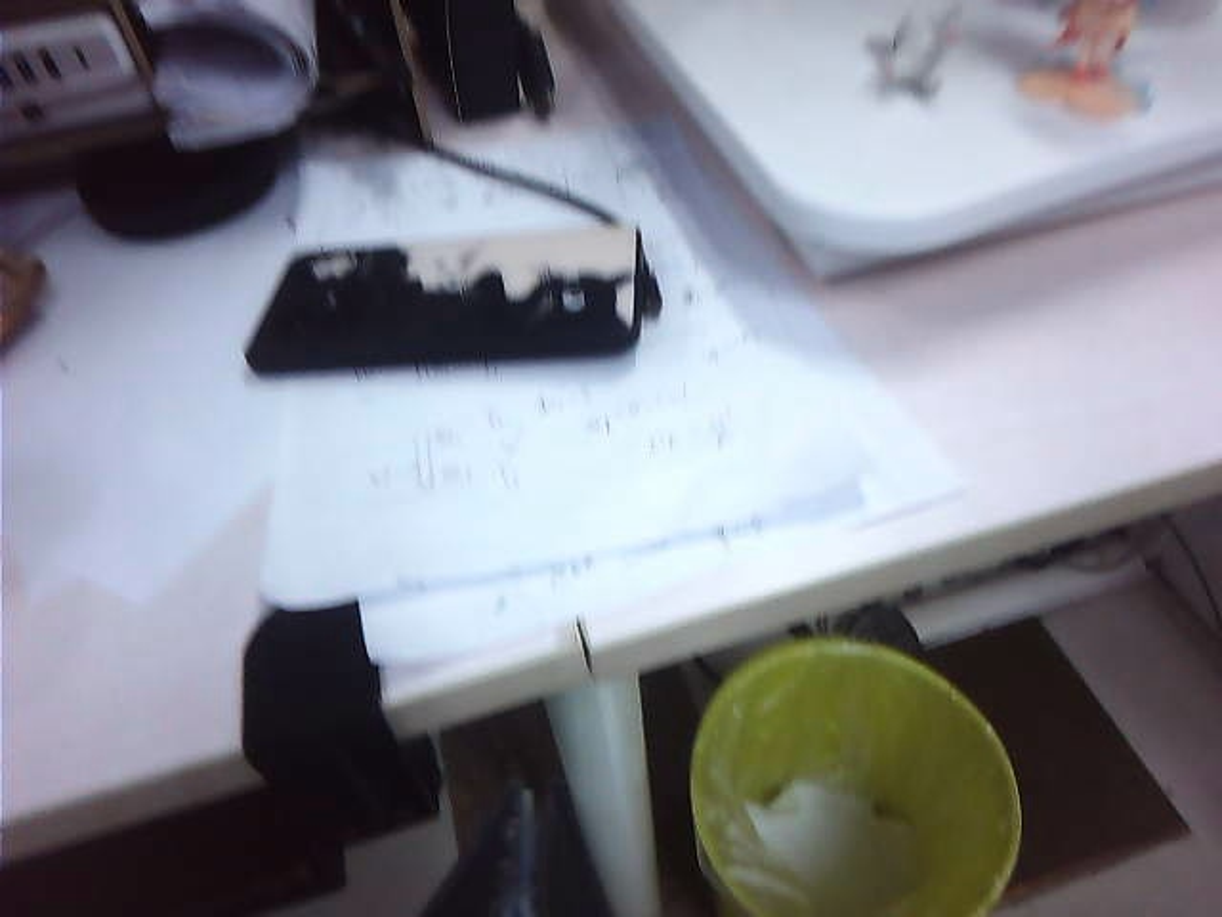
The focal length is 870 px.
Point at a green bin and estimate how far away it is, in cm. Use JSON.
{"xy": [854, 784], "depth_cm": 84.2}
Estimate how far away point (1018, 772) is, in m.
0.96
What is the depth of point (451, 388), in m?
0.36
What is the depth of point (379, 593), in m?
0.29
